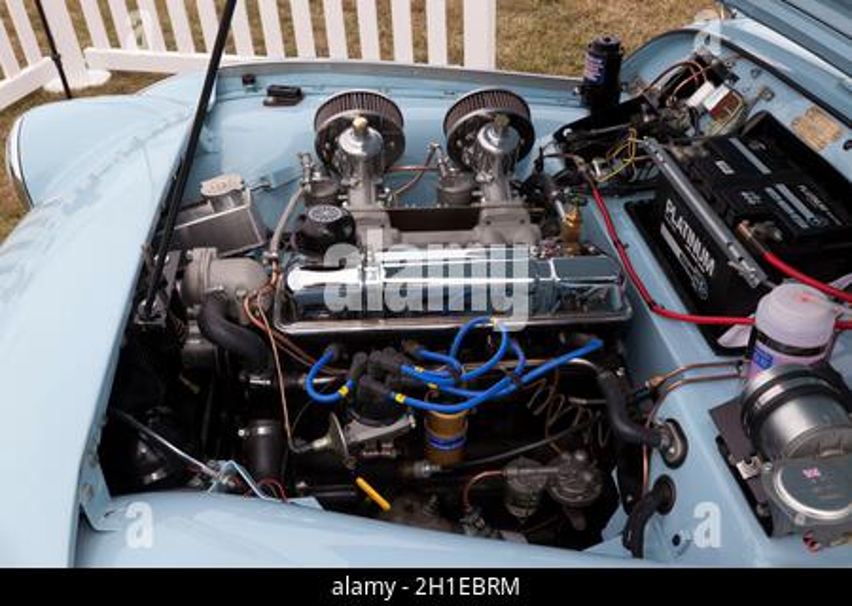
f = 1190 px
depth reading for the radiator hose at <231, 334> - 154 cm
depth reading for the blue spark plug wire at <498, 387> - 152 cm
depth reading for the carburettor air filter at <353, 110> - 186 cm
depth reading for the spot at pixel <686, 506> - 141 cm
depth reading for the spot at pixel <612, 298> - 163 cm
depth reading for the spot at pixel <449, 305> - 159 cm
